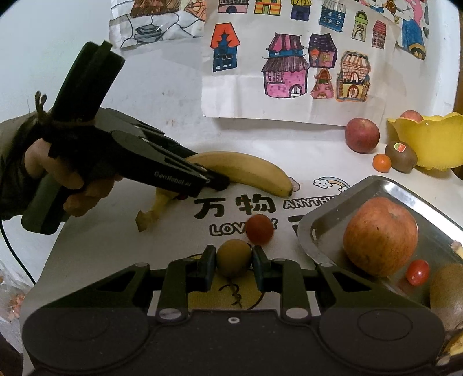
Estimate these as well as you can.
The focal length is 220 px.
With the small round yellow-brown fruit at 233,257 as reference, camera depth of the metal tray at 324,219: farther.
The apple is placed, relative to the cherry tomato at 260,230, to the right in this shot.
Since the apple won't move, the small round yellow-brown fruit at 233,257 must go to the right in the image to meet it.
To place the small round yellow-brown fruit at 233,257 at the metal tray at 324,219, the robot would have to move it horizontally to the right in the image.
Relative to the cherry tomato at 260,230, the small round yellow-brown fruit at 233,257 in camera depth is closer.
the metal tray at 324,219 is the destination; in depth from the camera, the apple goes farther
